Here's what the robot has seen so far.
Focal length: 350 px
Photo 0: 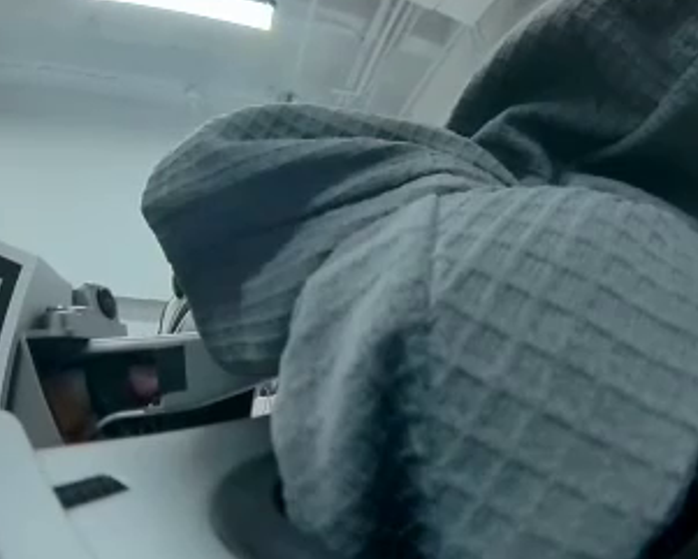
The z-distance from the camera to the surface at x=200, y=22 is 237 centimeters.
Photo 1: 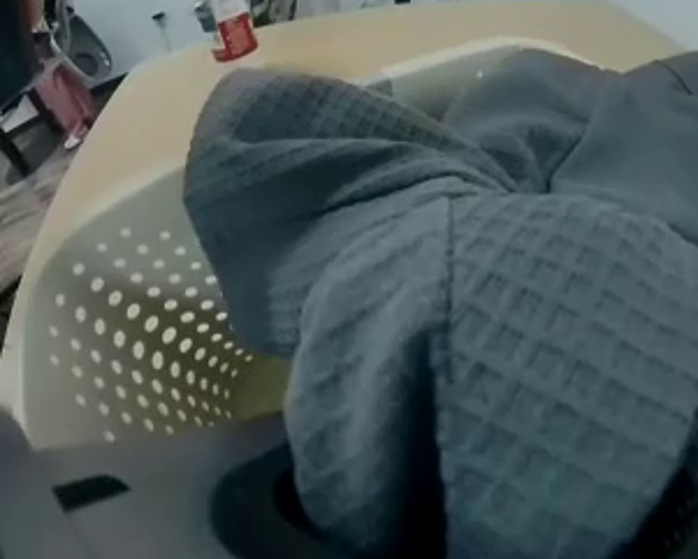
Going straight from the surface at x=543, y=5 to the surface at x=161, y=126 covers 73 centimeters.
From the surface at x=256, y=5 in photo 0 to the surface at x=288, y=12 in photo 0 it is 72 centimeters.
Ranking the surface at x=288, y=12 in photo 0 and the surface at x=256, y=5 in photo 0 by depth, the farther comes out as the surface at x=288, y=12 in photo 0.
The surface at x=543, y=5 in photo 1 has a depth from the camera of 50 centimeters.
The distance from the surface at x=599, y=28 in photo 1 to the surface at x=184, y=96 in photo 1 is 74 centimeters.
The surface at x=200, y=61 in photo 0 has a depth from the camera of 276 centimeters.
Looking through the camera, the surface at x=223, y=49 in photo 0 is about 264 centimeters away.
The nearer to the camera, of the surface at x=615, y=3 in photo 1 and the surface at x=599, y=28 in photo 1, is the surface at x=599, y=28 in photo 1.
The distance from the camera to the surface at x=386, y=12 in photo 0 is 194 centimeters.
